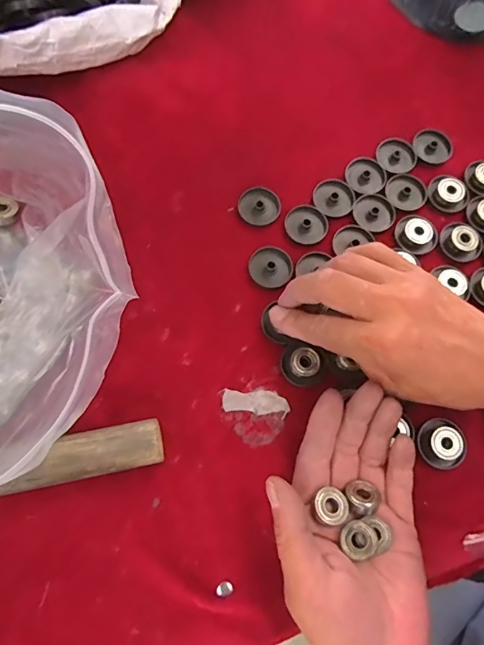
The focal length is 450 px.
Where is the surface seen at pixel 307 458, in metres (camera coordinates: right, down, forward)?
(0.041, 0.085, 0.285)

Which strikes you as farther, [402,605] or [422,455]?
[422,455]

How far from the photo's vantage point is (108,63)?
38.9 centimetres

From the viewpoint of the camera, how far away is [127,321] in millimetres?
332

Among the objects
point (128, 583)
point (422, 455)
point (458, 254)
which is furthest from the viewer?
point (458, 254)

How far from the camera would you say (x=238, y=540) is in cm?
29.6

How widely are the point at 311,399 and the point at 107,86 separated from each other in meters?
0.312

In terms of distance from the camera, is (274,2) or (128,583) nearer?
(128,583)

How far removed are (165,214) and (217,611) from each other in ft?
0.928

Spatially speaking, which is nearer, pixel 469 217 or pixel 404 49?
pixel 469 217

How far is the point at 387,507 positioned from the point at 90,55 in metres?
0.404

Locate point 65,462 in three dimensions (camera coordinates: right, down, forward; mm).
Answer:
(-107, 85, 275)

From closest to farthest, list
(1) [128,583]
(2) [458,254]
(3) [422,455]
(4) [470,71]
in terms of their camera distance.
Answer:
(1) [128,583]
(3) [422,455]
(2) [458,254]
(4) [470,71]

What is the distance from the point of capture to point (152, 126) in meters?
0.387

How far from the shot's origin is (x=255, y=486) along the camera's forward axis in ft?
1.005

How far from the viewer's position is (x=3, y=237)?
31.2 centimetres

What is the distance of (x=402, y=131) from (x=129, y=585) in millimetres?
404

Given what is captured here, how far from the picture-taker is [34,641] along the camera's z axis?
0.270m

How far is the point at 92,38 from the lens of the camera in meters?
0.361

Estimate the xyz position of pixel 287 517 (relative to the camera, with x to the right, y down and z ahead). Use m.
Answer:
(0.025, 0.109, 0.252)

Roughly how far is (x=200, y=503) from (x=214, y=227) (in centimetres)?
20.6

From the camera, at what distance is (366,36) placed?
414 millimetres

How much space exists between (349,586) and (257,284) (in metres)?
0.204
